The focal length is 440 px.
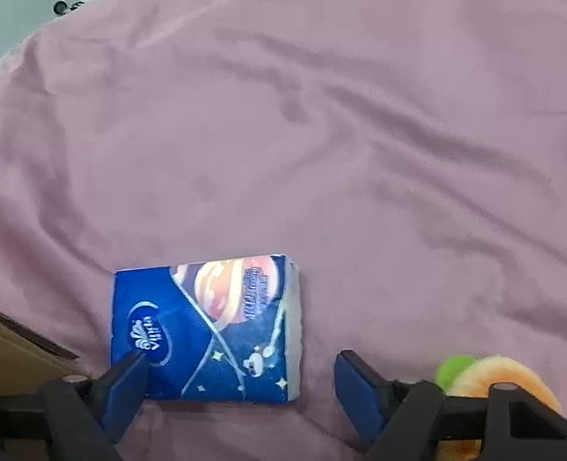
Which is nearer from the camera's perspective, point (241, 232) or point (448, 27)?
point (241, 232)

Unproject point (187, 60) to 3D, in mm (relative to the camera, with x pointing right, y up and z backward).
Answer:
(-56, 103, -249)

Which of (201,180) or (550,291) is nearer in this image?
(550,291)

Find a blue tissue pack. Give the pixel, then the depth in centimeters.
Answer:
(206, 328), 14.7 centimeters

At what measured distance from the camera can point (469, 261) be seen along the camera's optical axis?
16.6cm

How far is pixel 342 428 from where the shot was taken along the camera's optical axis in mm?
142

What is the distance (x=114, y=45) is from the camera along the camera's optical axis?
27.3cm

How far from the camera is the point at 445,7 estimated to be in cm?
23.9

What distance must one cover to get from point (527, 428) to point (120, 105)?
250 mm

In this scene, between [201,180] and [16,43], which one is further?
[16,43]

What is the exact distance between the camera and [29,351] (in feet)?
0.388

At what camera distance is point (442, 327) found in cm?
15.4

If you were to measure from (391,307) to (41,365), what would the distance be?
126mm

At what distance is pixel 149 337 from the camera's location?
14.7 centimetres

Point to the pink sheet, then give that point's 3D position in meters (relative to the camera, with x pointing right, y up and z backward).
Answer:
(337,107), at (0.028, 0.061, -0.214)

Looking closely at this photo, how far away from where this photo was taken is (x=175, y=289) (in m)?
0.155

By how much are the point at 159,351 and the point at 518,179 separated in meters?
0.168

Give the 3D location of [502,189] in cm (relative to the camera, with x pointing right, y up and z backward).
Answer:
(9.8, 1.9, -17.9)

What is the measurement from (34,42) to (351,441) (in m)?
0.363
